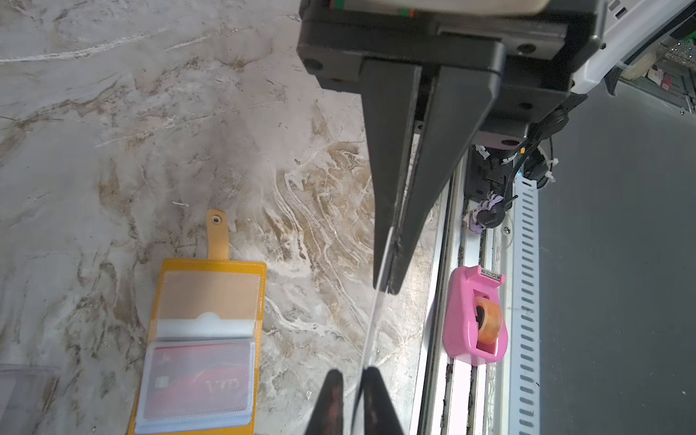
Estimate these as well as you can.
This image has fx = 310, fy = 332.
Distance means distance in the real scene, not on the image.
[request] Compute the norm of the vector from pixel (x=369, y=138) to pixel (x=656, y=271). Roughly is fine. Say it as you would aloud.
[reply] Five hundred ninety-two millimetres.
[request] Could you check which is nearer to the camera, pixel (x=522, y=224) or pixel (x=427, y=205)?
[reply] Pixel (x=427, y=205).
[request] which is nearer, pixel (x=537, y=103) or pixel (x=656, y=271)
[reply] Pixel (x=537, y=103).
